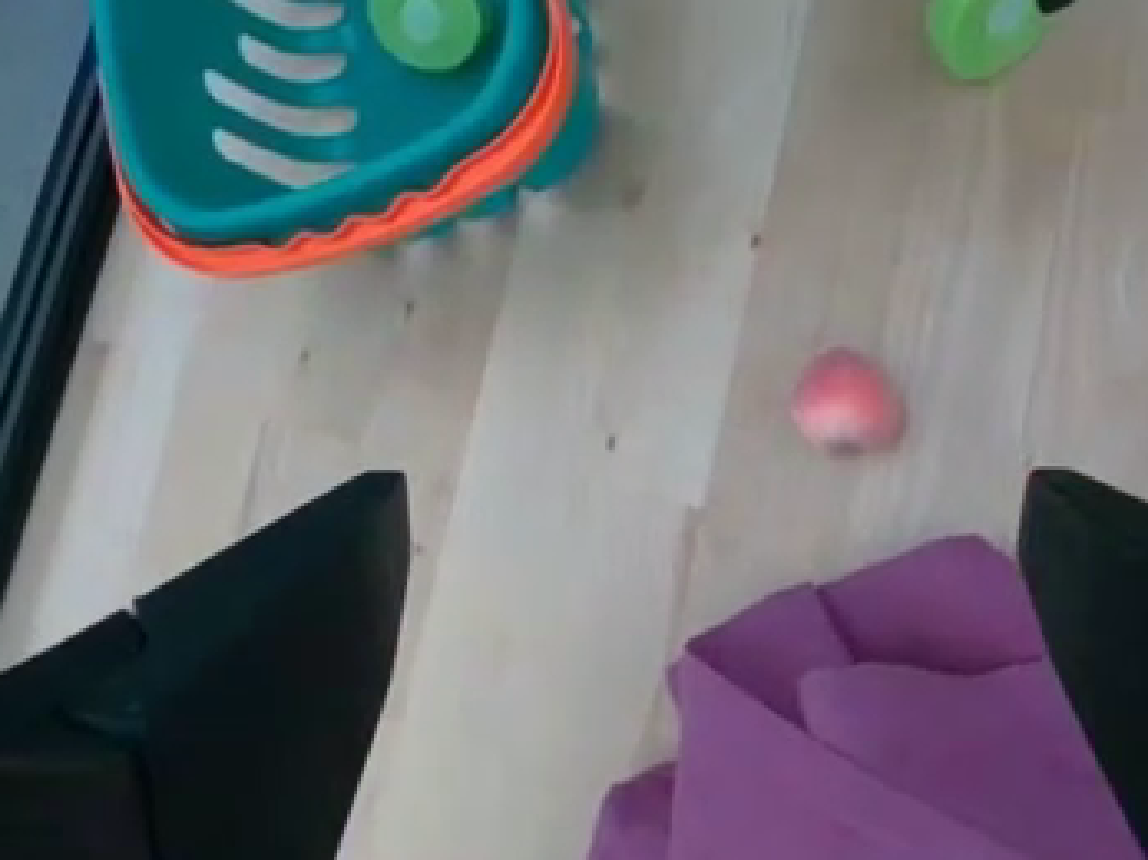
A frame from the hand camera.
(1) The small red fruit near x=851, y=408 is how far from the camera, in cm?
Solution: 31.9 cm
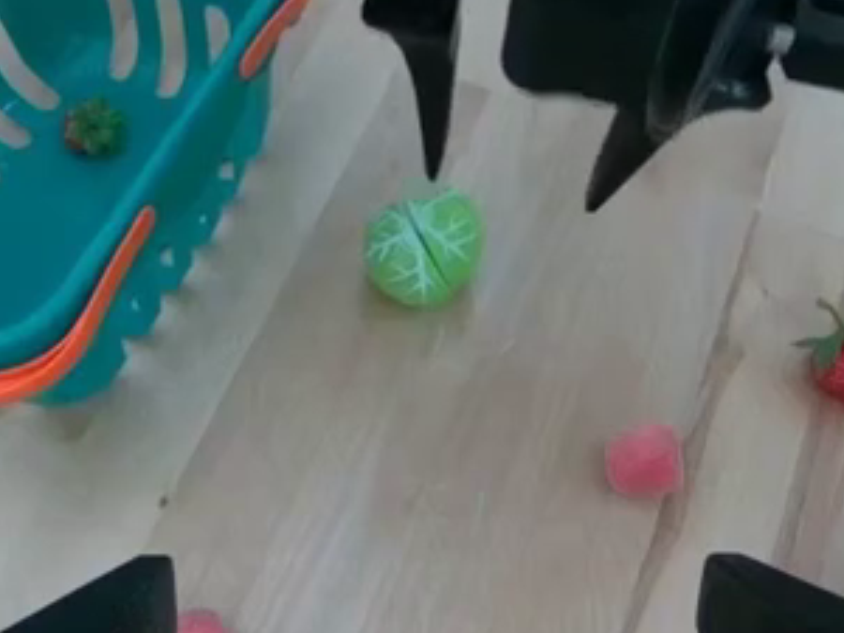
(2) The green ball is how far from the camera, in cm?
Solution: 37.6 cm
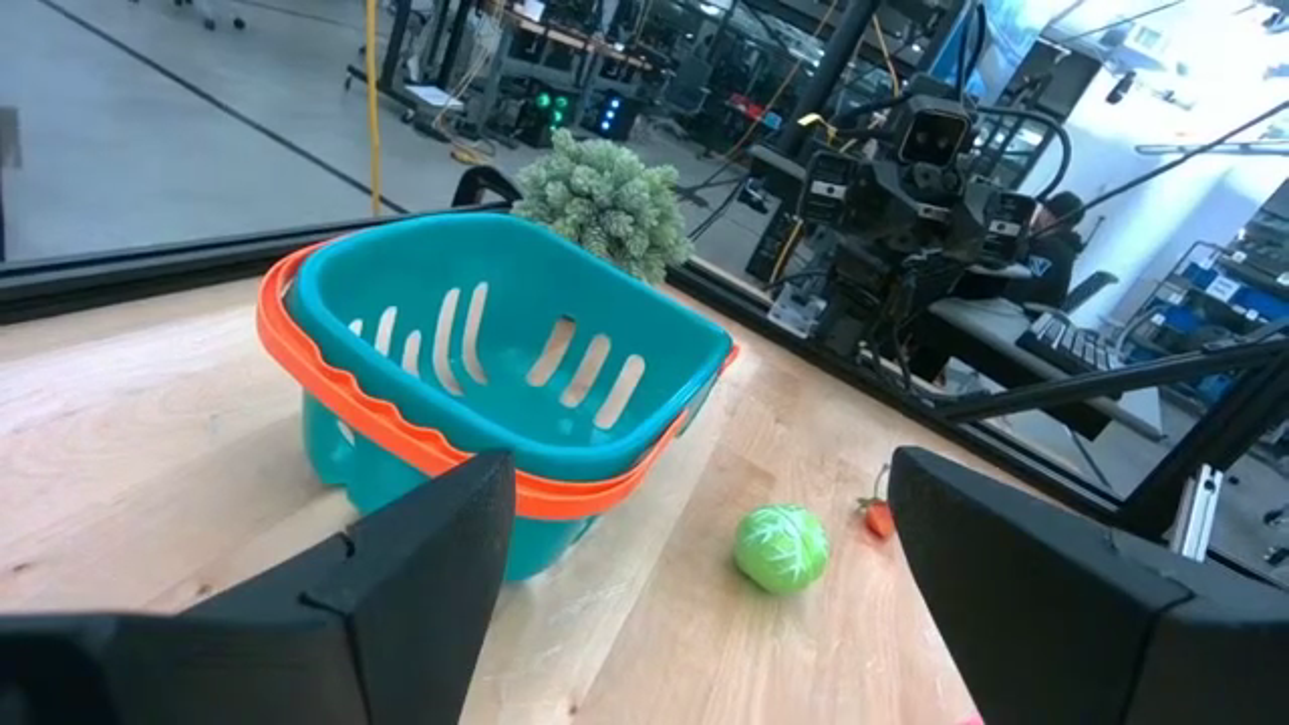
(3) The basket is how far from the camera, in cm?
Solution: 22.2 cm
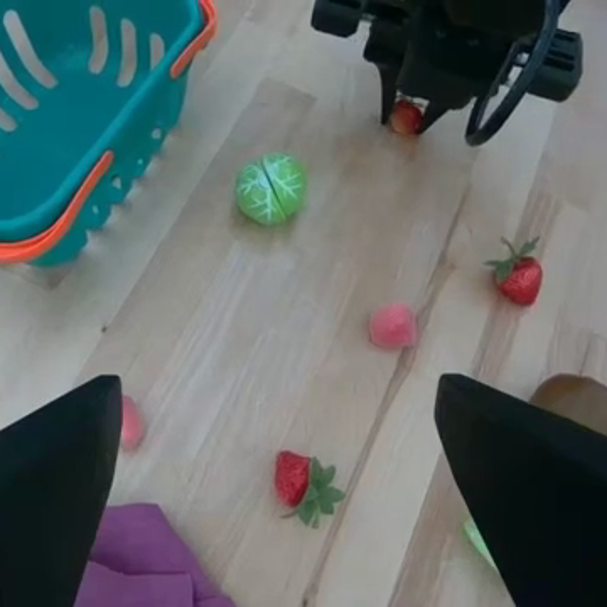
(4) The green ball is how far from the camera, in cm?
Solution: 37.5 cm
